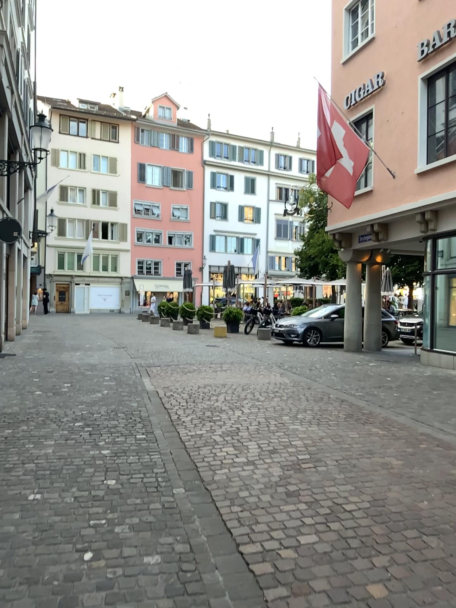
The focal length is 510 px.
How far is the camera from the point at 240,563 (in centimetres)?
270

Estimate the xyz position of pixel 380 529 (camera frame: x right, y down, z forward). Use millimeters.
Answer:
(921, 1398, 3057)

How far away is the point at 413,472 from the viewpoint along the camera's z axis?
4082 millimetres

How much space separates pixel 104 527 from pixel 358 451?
8.08ft

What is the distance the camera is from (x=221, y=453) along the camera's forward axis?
4.57 m

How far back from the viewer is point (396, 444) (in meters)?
4.84

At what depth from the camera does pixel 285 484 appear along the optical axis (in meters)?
3.83

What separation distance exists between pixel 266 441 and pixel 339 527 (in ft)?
5.95

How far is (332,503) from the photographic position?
3.46 m

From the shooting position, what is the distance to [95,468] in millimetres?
4164

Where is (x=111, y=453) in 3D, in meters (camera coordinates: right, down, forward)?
(-1.03, 1.39, 4.52)

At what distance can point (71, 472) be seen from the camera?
402cm

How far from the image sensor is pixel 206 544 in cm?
292

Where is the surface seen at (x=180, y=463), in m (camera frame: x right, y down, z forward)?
(-0.40, 1.42, 4.35)

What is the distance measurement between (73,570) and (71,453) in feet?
6.27
